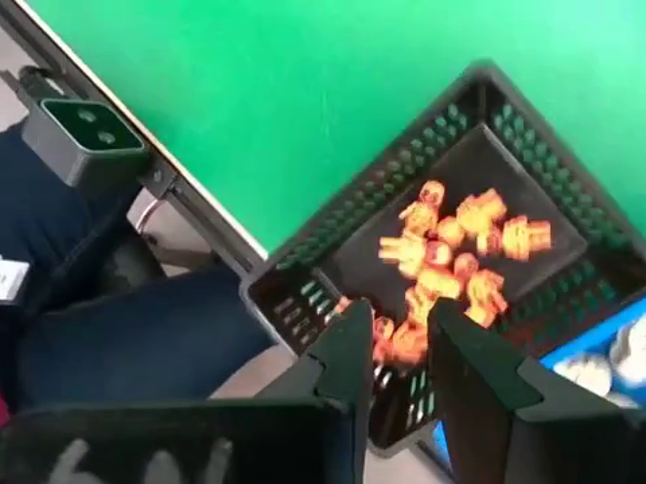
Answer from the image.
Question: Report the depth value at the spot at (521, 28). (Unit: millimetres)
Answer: About 202 millimeters

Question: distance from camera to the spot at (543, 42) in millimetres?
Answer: About 199 millimeters

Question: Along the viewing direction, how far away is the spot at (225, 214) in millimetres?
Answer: About 281 millimeters

